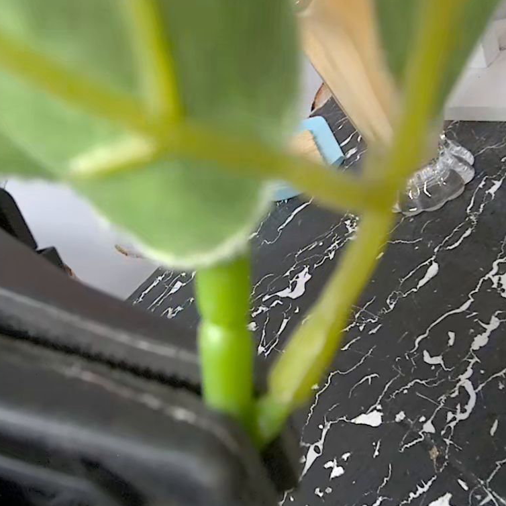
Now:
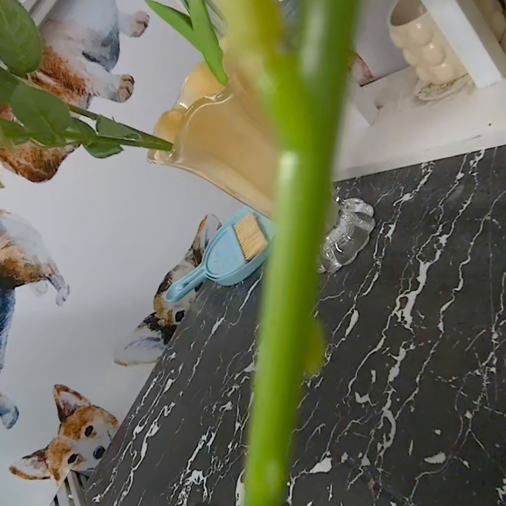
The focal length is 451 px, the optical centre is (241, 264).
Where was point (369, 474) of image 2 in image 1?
[432, 443]
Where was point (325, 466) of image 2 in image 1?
[373, 419]
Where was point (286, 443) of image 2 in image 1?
moved
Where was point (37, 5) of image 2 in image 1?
out of view
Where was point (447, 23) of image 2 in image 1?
out of view
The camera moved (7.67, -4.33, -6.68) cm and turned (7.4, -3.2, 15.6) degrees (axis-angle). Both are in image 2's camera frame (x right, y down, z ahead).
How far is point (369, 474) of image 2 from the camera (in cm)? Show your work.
Same point in image 1: (432, 443)
Lens distortion: small, but non-square pixels can throw off triangulation
Depth ≈ 34.6 cm
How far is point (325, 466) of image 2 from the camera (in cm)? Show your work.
Same point in image 1: (373, 419)
Lens distortion: small, but non-square pixels can throw off triangulation
Depth ≈ 38.0 cm
